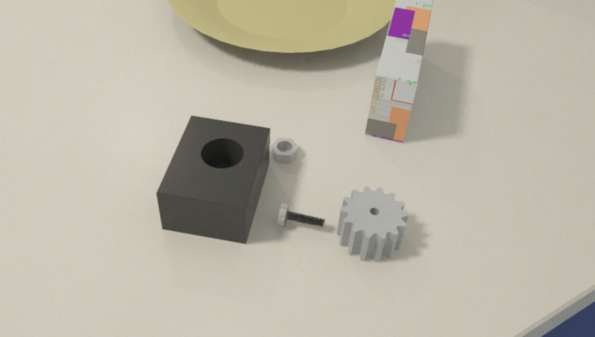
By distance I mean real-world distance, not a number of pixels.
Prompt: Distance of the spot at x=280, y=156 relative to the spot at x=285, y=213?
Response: 5.3cm.

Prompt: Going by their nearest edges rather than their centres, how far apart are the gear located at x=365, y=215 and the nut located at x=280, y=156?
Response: 5.5cm.

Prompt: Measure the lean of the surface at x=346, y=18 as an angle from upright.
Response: 69°.

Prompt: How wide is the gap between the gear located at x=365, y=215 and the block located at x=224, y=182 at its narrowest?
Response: 5.1cm.

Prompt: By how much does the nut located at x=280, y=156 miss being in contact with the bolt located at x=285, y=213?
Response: 4.2cm.

